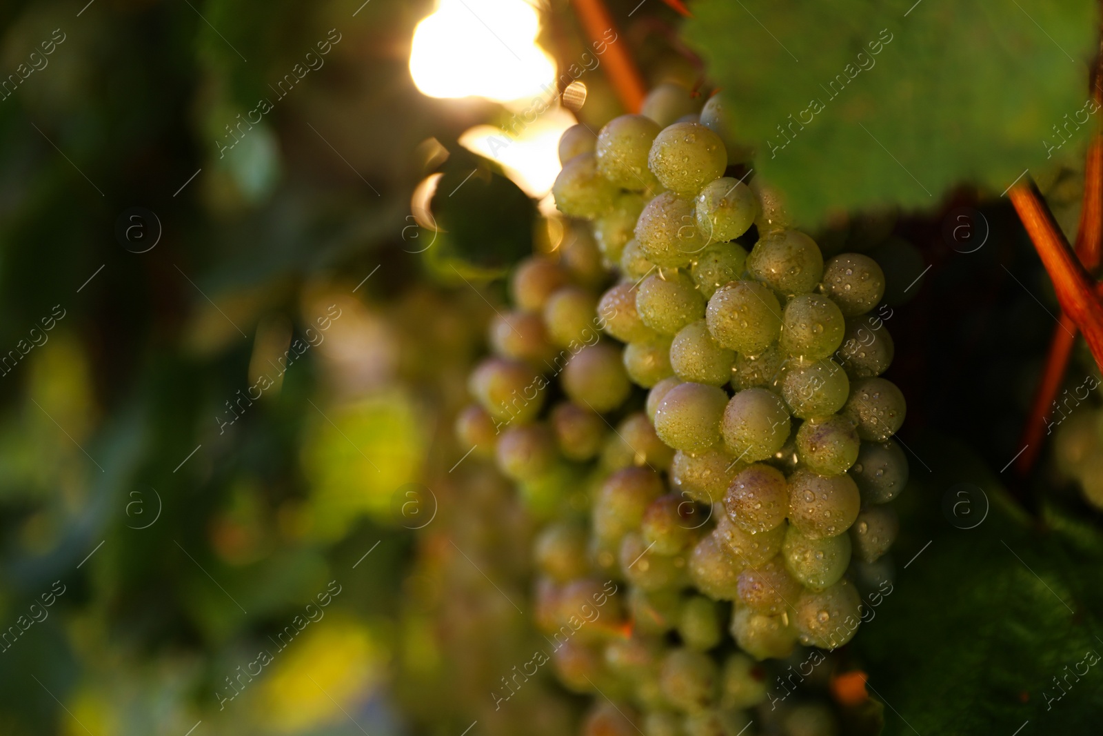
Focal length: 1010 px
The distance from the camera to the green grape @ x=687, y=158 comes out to 18.3 cm.
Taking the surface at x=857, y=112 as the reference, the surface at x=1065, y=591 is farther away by 5.2 cm.
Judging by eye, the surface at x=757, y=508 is 18.7 cm from the camera.
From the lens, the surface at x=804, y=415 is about 18.8 cm away.
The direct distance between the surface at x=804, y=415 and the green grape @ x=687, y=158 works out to 5.2 cm.
